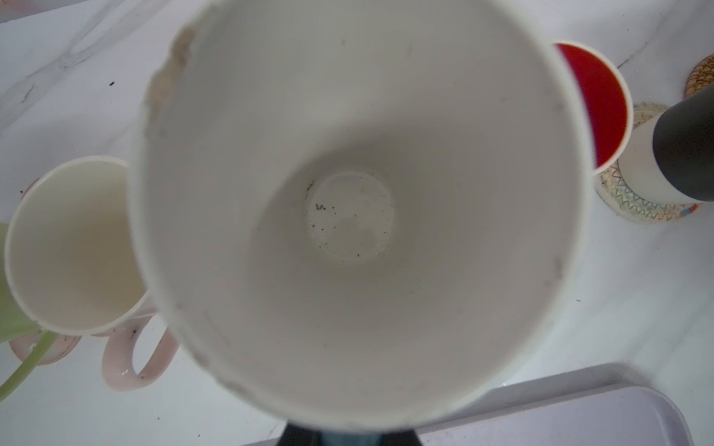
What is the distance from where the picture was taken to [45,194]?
0.414 feet

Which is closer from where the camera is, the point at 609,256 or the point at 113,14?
the point at 609,256

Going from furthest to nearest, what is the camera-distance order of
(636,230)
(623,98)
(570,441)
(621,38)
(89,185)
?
(621,38) > (636,230) > (570,441) > (623,98) > (89,185)

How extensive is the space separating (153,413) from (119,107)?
10.31 inches

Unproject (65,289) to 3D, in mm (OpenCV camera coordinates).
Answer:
(-153, 33, 135)

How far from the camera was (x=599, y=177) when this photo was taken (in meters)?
0.24

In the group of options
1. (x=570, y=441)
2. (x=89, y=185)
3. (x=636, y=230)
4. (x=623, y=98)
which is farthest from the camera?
(x=636, y=230)

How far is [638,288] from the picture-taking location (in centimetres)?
23.6

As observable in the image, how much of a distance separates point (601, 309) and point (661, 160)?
0.12 m

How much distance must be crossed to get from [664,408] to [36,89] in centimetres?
61.6

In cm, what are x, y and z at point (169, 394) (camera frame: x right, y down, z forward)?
(-15.8, 13.5, 22.1)

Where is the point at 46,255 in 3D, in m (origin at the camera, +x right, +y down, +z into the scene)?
(-0.161, 0.016, 0.132)

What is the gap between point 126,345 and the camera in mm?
135

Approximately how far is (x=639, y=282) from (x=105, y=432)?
465mm

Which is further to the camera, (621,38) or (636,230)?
(621,38)

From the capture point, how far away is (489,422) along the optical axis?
0.22 metres

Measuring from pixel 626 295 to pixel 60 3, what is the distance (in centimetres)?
62.2

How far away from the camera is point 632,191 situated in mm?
242

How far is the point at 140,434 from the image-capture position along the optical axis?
0.22 meters

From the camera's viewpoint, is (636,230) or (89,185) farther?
(636,230)

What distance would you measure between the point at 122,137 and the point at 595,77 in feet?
1.26

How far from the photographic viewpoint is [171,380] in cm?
22.2

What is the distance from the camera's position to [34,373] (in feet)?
0.72
